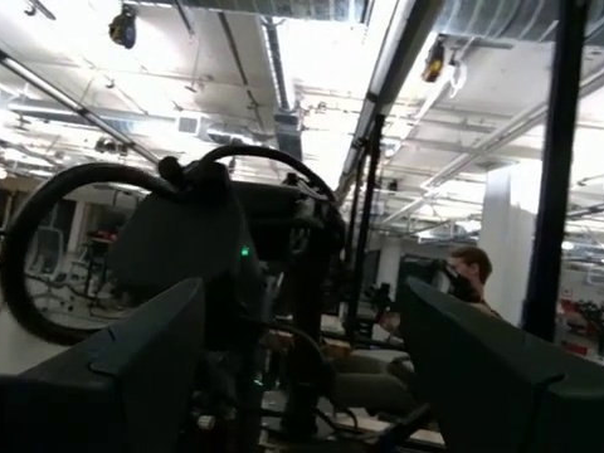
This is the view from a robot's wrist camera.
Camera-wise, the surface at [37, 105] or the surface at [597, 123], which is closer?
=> The surface at [597, 123]
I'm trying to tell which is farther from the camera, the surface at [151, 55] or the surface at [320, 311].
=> The surface at [151, 55]
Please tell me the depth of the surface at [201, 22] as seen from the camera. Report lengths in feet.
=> 10.7 feet
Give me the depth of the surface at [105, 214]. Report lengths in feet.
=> 16.5 feet
